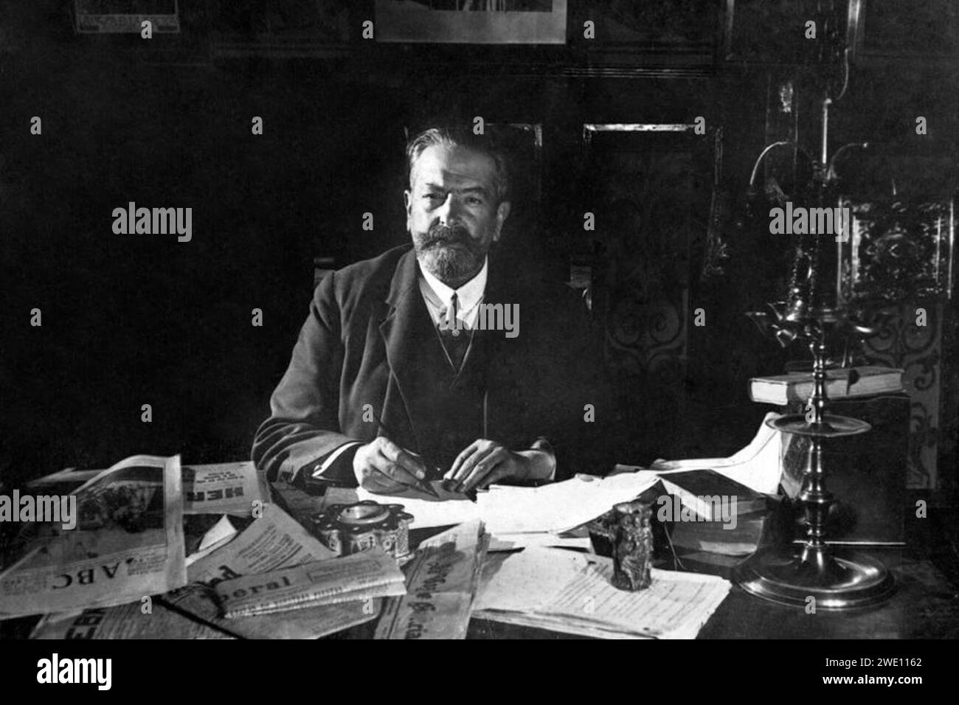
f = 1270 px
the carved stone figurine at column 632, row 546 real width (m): 0.05
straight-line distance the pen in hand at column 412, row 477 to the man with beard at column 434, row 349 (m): 0.19
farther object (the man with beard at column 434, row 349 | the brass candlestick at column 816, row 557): man with beard
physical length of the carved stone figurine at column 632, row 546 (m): 0.11
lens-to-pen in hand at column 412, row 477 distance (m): 1.87
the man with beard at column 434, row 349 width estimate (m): 0.45
